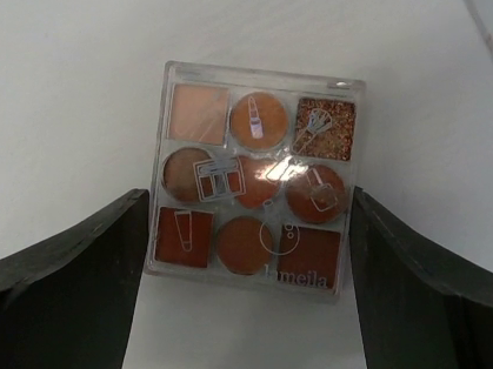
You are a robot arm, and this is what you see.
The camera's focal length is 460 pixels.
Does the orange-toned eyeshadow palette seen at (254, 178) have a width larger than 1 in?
Yes
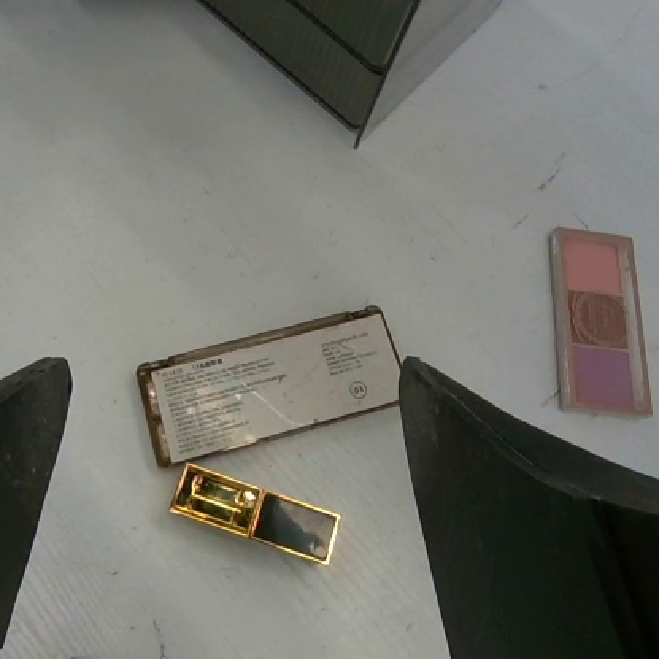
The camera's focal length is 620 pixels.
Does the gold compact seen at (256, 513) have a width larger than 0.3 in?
Yes
